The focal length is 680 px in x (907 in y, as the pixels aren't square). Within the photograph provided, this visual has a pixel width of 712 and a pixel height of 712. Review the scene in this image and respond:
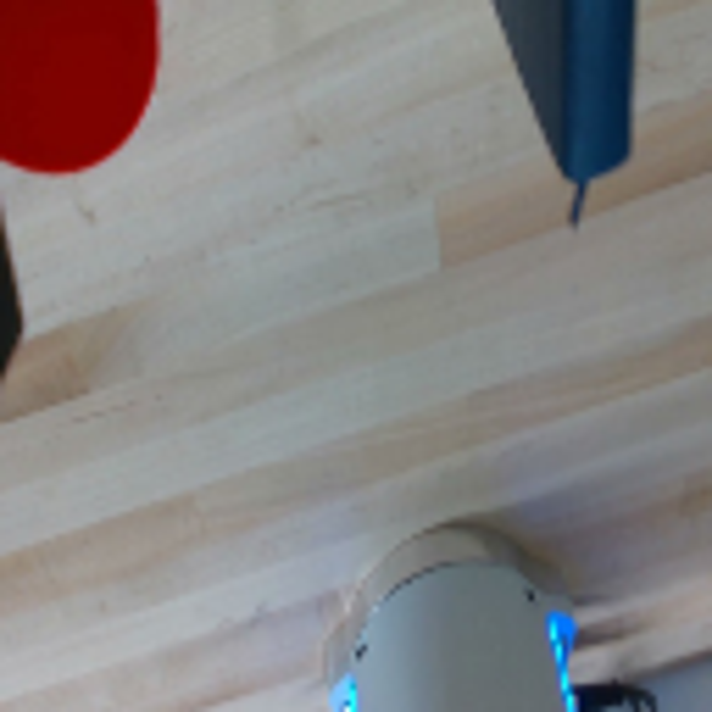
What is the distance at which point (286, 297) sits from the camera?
360 mm

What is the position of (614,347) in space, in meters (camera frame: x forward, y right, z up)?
(0.402, 0.150, 0.003)

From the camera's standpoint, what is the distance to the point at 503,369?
401 millimetres

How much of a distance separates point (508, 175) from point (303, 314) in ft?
0.39

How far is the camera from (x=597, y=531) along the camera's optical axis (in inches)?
19.20

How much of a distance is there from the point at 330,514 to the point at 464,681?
0.367 ft

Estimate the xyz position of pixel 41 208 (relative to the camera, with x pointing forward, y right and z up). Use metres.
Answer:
(0.320, -0.145, 0.050)

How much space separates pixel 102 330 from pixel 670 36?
0.958 feet

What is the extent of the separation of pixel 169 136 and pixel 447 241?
141mm

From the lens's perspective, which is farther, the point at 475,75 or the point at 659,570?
the point at 659,570

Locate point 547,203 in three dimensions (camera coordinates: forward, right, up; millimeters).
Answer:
(347, 96, 57)

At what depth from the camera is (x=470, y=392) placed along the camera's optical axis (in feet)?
1.34

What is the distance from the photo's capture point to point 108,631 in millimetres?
486

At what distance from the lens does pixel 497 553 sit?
459mm

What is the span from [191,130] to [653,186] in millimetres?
226

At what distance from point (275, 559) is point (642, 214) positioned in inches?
10.99

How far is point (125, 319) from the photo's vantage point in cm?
35.6

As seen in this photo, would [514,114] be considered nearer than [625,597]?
Yes

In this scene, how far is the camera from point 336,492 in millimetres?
439

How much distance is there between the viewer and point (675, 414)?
435mm
